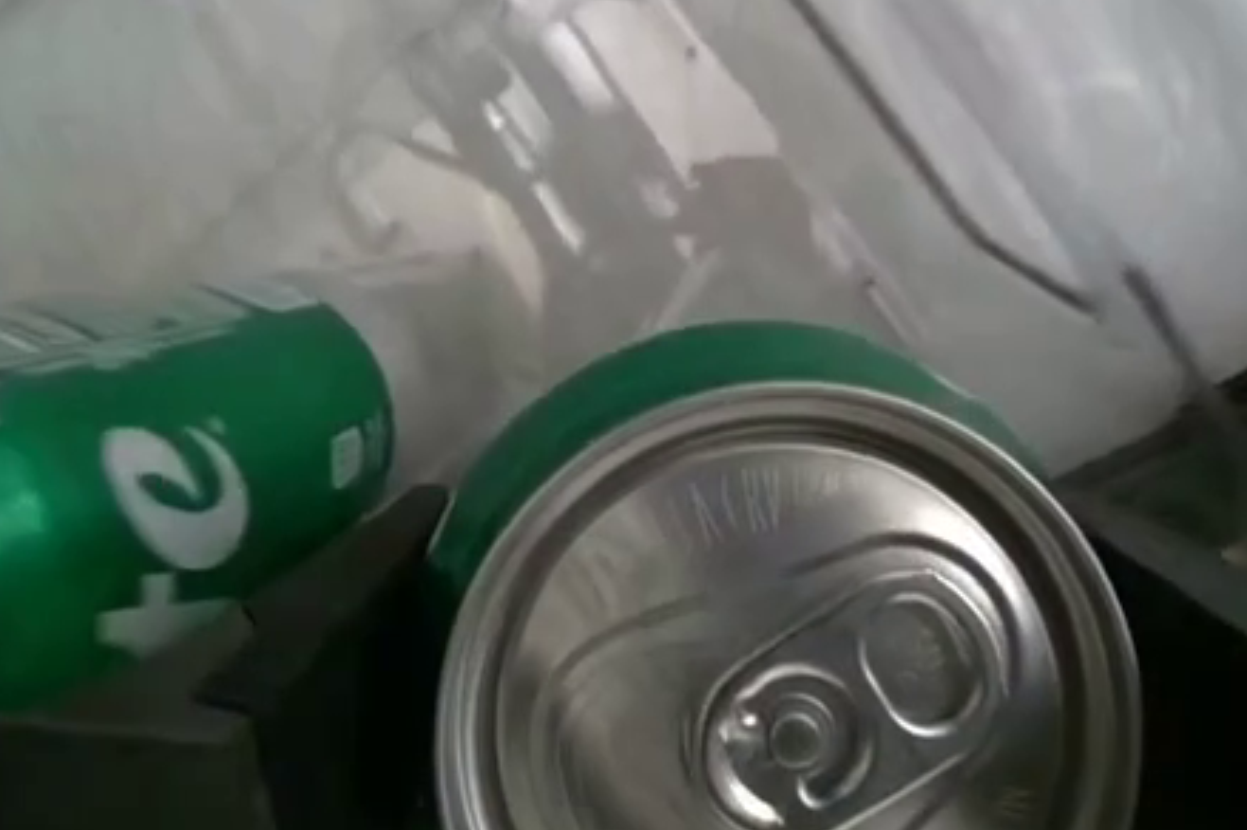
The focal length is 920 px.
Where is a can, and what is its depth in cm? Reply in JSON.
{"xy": [762, 663], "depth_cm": 7.3}
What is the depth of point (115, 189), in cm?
21.8
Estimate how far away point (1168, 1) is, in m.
0.192
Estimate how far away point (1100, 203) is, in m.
0.202
